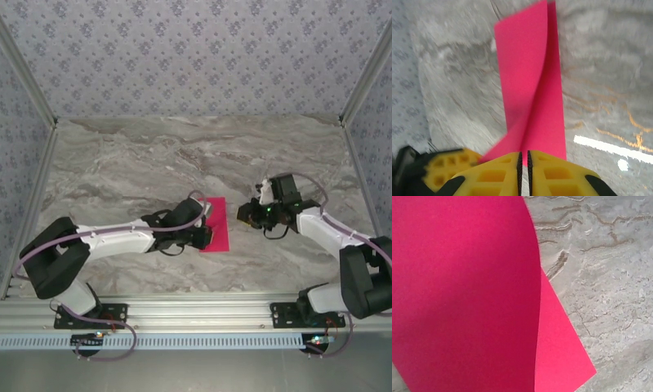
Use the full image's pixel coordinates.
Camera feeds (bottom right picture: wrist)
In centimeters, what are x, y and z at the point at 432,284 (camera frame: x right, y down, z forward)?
(-4.5, -0.5, 13.4)

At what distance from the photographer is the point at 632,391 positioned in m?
0.172

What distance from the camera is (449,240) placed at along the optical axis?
140 mm

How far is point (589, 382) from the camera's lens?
0.526ft

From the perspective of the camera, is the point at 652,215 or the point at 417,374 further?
the point at 652,215

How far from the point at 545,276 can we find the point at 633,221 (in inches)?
3.48

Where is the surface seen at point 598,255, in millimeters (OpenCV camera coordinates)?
(52, -25, 178)

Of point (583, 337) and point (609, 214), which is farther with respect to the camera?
point (609, 214)

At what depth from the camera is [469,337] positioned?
13.6cm

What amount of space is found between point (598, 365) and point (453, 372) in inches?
3.56

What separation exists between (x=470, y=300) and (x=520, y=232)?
50mm

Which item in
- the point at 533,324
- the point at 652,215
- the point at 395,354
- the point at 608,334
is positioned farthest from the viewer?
the point at 652,215

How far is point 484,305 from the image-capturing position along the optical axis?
0.465 ft

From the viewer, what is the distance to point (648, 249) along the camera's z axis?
7.76 inches

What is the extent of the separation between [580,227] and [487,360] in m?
0.104

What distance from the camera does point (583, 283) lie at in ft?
0.558

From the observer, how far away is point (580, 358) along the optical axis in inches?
6.31
